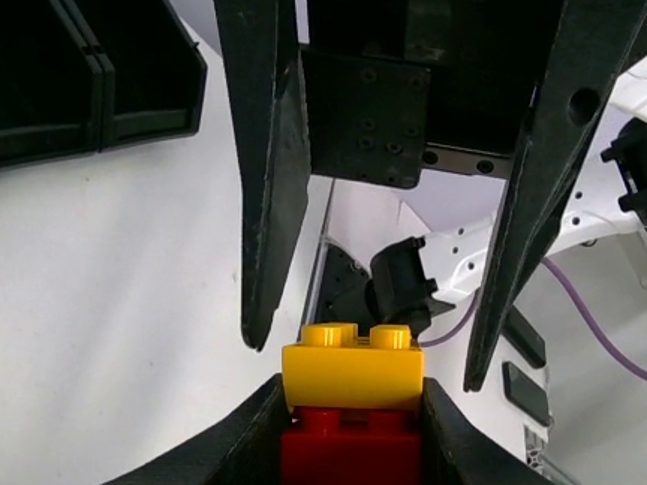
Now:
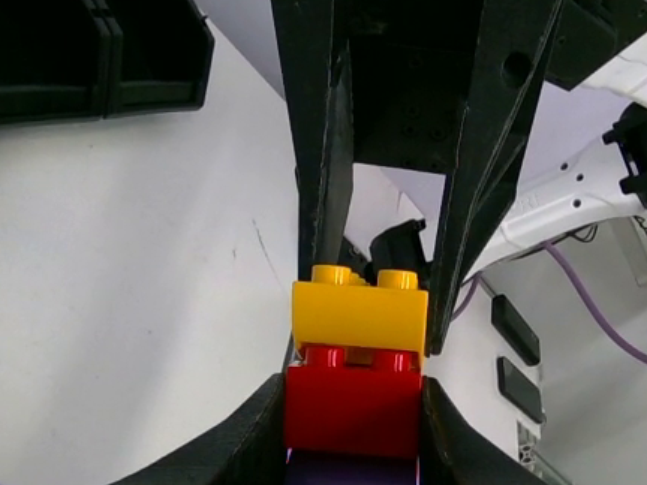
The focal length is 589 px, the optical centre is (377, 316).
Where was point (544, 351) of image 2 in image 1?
[549, 353]
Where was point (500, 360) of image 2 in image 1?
[506, 365]
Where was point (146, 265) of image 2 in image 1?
[145, 297]
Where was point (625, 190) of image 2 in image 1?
[624, 208]
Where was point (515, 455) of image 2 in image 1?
[524, 459]
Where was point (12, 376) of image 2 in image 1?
[15, 419]
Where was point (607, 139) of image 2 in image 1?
[605, 157]
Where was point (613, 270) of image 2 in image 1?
[616, 271]
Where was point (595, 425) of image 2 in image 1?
[603, 424]
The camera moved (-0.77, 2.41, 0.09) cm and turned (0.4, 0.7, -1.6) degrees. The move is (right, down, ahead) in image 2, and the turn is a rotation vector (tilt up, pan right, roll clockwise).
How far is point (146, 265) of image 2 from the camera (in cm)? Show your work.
Match in image 1: (145, 297)
Lens distortion: small
Without the rotation = (145, 297) rotated by (-0.4, -0.7, 1.6) degrees = (137, 294)
Disparity in y = 294 - 265 = 29 px
Pixels from centre = 294 - 316 = -22 px
Depth = (focal length * move down - pixels from centre * move ahead) / disparity = (589 * 2.41 - (-22) * 0.09) / 29 = (1419.49 - (-1.98)) / 29 = 1421.47 / 29 = 49.0 cm
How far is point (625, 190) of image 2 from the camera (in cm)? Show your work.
Match in image 1: (624, 208)
Lens distortion: small
Without the rotation = (624, 208) rotated by (-0.4, -0.7, 1.6) degrees = (618, 220)
Disparity in y = 220 - 190 = 30 px
Pixels from centre = 220 - 316 = -96 px
Depth = (focal length * move down - pixels from centre * move ahead) / disparity = (589 * 2.41 - (-96) * 0.09) / 30 = (1419.49 - (-8.64)) / 30 = 1428.13 / 30 = 47.6 cm
